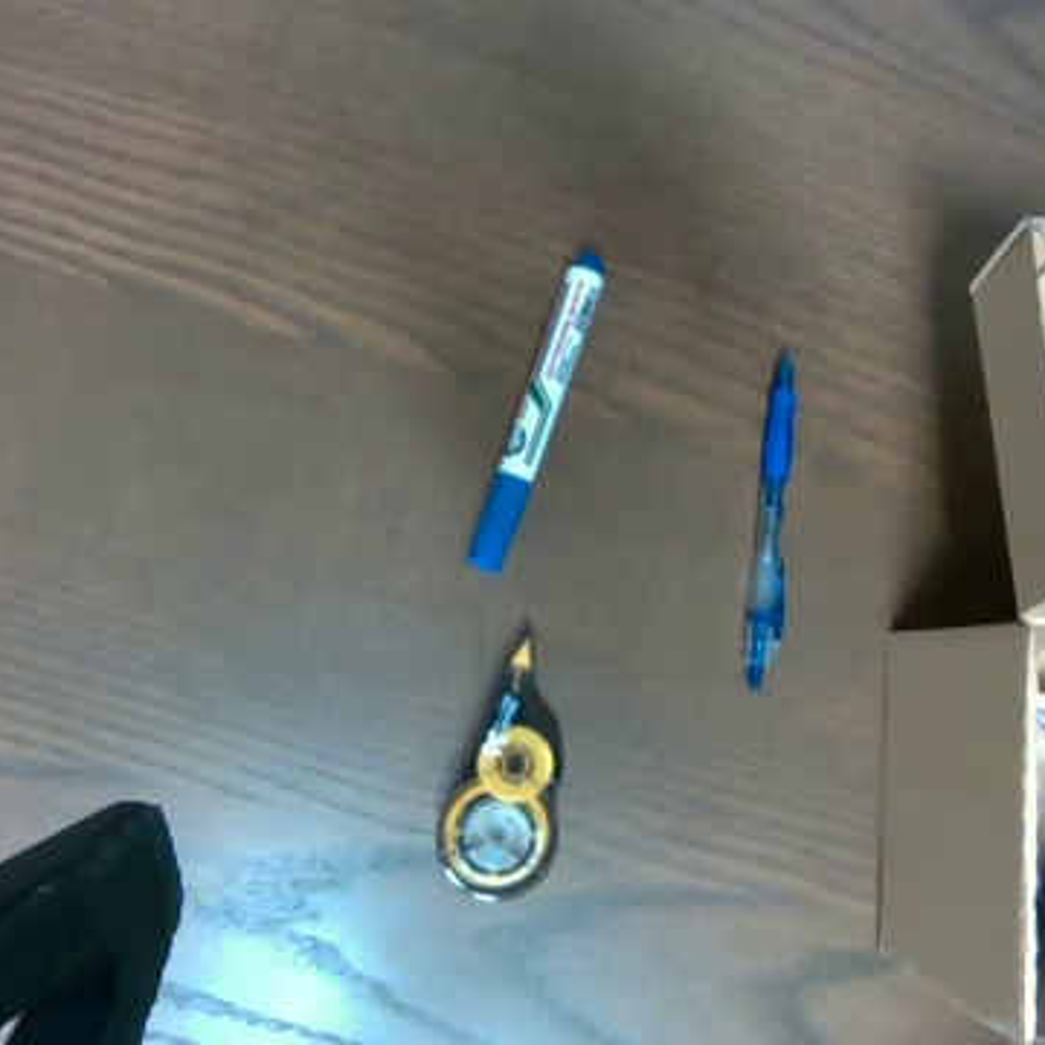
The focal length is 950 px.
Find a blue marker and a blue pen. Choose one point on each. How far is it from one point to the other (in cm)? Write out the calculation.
Blue marker: pixel (509, 494), depth: about 37.8 cm
Blue pen: pixel (764, 611), depth: about 39.8 cm
Difference in the image plane: about 11.6 cm
Depth difference = 39.8 - 37.8 = 2.0 cm
Total distance = sqrt(difference in the image plane^2 + depth difference^2) = sqrt(11.6^2 + 2.0^2) = 11.8 cm
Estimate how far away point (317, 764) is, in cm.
36.2
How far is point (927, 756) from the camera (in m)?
0.365
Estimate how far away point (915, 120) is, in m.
0.446
